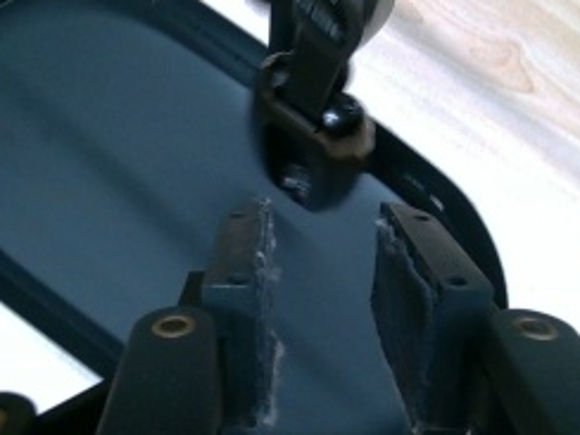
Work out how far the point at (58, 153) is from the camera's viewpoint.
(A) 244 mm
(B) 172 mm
A
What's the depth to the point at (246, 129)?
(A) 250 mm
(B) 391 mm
A
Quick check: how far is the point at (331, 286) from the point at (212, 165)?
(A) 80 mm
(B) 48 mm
A
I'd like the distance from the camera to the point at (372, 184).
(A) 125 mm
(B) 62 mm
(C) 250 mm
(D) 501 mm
C
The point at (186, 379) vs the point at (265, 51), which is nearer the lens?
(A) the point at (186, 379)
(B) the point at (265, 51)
A
